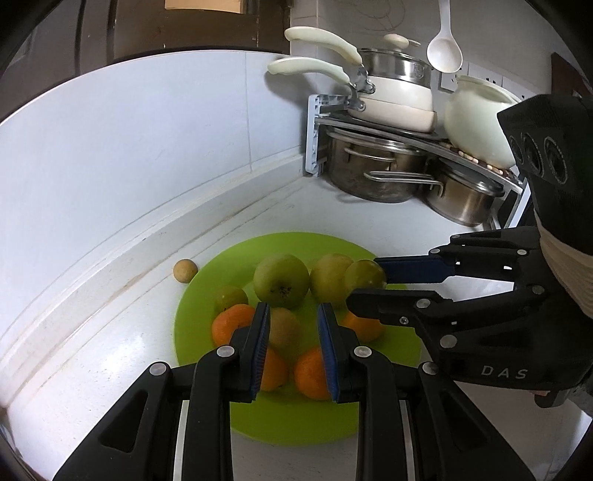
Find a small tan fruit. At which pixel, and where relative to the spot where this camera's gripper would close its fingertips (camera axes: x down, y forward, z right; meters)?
(185, 271), offset (-0.014, 0.090, -0.114)

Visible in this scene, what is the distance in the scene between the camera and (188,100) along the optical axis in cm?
20.2

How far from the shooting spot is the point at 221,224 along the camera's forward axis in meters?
0.32

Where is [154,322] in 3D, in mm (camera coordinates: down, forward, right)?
(72, 192, -141)

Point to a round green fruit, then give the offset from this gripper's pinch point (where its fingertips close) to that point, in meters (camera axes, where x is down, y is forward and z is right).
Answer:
(365, 274), offset (-0.021, 0.003, 0.044)

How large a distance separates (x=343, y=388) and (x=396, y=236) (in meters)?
0.28

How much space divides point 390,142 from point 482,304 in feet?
0.98

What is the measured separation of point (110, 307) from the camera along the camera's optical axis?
196 millimetres

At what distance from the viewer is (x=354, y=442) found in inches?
4.69

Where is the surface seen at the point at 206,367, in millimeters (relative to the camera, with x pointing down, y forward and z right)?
(40, 68, -30)

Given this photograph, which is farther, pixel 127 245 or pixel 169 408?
pixel 127 245

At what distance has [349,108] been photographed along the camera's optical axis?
338 mm

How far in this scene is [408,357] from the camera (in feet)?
0.51

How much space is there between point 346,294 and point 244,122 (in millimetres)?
280

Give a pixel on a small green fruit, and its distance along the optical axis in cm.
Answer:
(230, 298), 18.9 cm

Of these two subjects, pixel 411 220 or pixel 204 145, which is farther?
pixel 411 220

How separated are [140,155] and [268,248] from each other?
181 millimetres

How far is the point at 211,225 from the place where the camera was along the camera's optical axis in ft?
1.00

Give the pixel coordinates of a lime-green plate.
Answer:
(208, 315)

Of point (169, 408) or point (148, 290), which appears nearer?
point (169, 408)

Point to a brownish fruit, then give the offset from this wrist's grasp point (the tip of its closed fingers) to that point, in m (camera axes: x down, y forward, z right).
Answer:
(284, 329), offset (0.025, 0.035, -0.007)

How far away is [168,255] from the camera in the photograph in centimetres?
26.2
